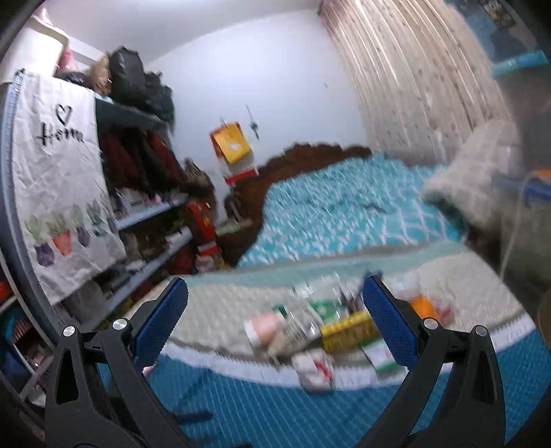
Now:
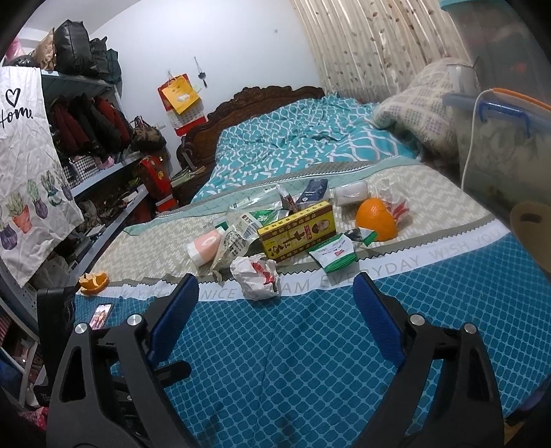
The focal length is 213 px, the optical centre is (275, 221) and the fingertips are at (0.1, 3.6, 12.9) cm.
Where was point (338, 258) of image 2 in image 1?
[388, 360]
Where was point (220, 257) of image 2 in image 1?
[280, 345]
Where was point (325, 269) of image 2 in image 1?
[376, 368]
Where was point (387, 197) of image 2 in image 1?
[437, 302]
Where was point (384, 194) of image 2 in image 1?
[434, 298]
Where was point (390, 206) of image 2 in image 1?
[439, 311]
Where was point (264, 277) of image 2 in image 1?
[324, 374]
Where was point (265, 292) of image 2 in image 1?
[322, 386]
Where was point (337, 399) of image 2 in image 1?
out of view
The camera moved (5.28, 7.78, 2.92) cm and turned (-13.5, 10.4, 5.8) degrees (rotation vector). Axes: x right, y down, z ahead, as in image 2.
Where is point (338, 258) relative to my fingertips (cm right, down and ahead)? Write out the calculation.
Match in image 1: (388, 360)
Lens distortion: too large to triangulate
Estimated depth: about 25.8 cm
Right of the camera: about 8.1 cm
Down from the camera: about 4.7 cm
Offset = (right, down, depth) - fingertips = (8.1, 4.7, 25.8) - (0.1, 3.6, 12.9) = (8.0, 1.1, 12.9) cm
Is that point where the fingertips would close? no
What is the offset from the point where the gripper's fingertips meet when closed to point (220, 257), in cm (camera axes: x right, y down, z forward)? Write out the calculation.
Match in image 1: (280, 345)
Lens distortion: too large to triangulate
Estimated depth: about 32.8 cm
Right of the camera: about -8.6 cm
Down from the camera: about 5.7 cm
Offset = (right, down, depth) - fingertips = (-8.6, 5.7, 32.8) - (0.1, 3.6, 12.9) = (-8.7, 2.1, 19.9) cm
Is that point where the fingertips would close? no
